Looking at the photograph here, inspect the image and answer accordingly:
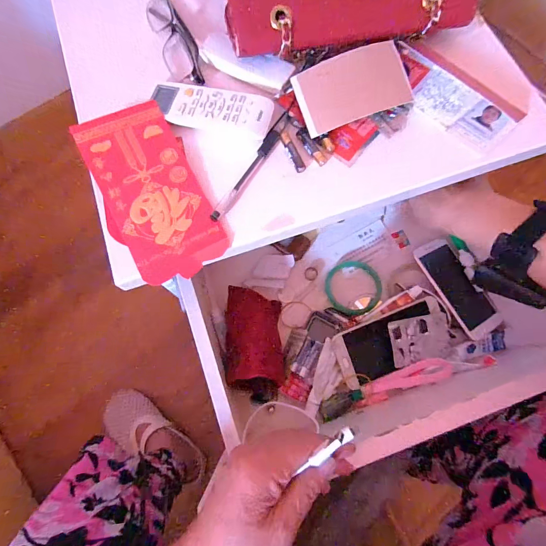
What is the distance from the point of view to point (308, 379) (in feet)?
1.282

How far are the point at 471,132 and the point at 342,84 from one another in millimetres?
142

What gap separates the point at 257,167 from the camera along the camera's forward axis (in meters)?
0.319

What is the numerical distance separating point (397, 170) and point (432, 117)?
67mm

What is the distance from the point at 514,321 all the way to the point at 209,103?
0.450 m

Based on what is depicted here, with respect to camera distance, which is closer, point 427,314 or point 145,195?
point 145,195

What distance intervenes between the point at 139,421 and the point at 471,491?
56.7 cm

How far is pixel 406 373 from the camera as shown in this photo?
0.403 m

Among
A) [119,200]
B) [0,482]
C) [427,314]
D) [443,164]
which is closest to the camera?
[119,200]

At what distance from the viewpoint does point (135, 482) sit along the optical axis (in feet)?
1.440

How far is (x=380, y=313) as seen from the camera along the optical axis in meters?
0.432

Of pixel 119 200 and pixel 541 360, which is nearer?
pixel 119 200

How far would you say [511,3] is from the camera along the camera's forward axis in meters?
0.770

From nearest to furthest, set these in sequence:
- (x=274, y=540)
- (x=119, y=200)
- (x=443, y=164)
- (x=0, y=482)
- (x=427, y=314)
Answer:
1. (x=274, y=540)
2. (x=119, y=200)
3. (x=443, y=164)
4. (x=427, y=314)
5. (x=0, y=482)

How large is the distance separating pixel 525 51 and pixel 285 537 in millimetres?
1111

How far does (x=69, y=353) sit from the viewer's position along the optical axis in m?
0.639

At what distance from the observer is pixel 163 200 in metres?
0.308

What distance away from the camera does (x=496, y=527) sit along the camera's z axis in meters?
0.354

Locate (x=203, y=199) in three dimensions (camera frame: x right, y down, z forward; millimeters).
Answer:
(-66, -70, 308)

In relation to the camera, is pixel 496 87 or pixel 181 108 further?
pixel 496 87

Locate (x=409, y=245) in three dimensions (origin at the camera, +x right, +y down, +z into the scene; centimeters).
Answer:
(19.5, -3.9, 46.7)

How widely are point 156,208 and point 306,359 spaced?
0.240m

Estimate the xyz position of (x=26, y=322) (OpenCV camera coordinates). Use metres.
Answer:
(-0.455, 0.091, 0.604)
